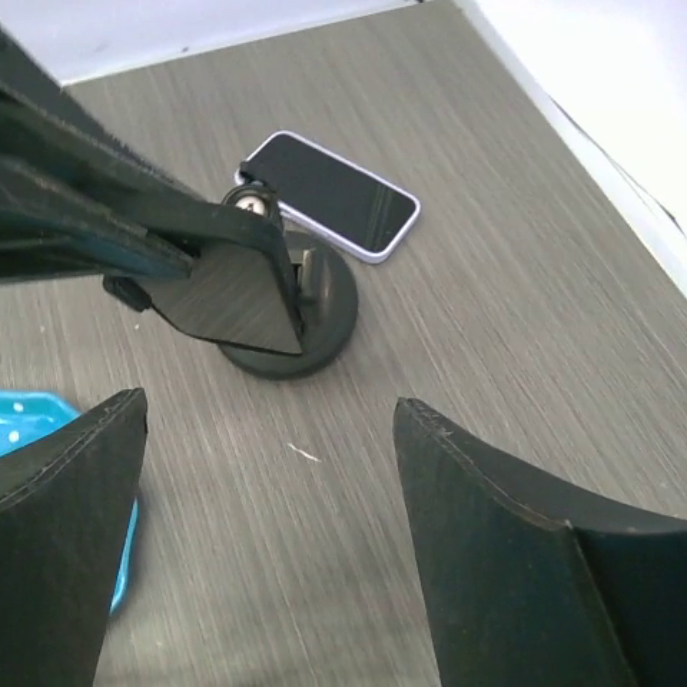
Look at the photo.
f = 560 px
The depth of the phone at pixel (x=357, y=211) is 46.4cm.
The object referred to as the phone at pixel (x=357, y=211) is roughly 15.1cm long.
